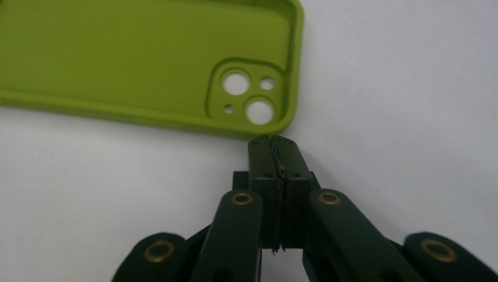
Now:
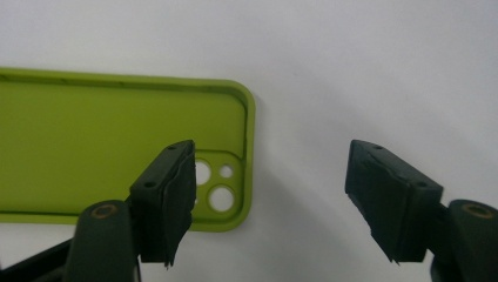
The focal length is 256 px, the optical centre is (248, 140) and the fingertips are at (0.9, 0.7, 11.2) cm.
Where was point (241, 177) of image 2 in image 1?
[283, 90]
